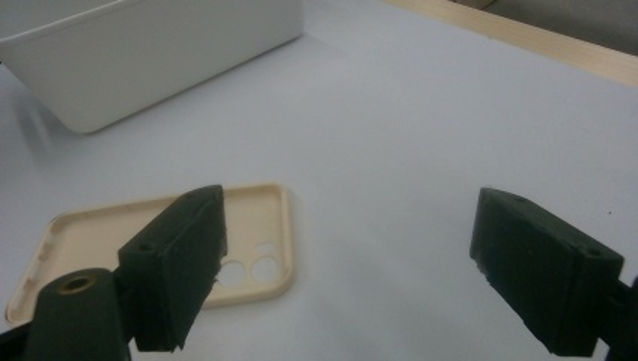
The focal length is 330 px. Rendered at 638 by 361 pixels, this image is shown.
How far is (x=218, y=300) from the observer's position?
18.5cm

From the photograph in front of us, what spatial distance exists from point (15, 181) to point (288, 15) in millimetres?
291

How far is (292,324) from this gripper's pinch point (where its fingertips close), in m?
0.100

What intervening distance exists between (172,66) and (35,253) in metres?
0.184

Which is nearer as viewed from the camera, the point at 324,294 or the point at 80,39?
the point at 324,294

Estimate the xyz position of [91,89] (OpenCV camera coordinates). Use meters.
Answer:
(-0.191, -0.076, 0.272)

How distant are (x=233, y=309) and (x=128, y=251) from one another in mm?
136

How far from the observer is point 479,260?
94 millimetres

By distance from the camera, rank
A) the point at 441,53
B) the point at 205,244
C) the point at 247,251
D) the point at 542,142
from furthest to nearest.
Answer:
the point at 441,53 → the point at 542,142 → the point at 247,251 → the point at 205,244

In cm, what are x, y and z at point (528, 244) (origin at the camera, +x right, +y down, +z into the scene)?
(4.9, 1.5, 7.5)

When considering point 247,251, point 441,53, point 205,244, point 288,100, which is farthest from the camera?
point 441,53

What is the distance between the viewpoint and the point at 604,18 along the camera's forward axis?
5.354ft

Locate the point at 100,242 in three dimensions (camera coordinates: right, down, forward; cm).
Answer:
(-14.9, 4.3, 22.1)

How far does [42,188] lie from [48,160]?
3.4 cm

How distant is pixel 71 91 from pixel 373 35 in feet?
0.975

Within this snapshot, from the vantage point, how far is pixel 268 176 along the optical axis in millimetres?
248

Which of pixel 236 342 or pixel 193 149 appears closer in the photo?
pixel 236 342

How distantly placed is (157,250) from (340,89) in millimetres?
268

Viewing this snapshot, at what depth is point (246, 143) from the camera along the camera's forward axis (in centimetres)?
27.3

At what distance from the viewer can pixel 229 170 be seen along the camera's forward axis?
255 millimetres

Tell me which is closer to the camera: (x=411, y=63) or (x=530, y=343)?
(x=530, y=343)

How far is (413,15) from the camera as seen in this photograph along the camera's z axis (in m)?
0.389

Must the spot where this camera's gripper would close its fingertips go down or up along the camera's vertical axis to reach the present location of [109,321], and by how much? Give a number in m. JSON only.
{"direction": "down", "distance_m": 0.016}

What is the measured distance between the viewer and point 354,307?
181 mm

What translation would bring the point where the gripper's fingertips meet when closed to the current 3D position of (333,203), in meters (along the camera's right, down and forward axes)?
(0.001, 0.010, 0.115)

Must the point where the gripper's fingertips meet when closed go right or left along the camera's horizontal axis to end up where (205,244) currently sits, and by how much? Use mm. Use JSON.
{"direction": "left", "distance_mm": 37}

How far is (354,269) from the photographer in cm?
19.5
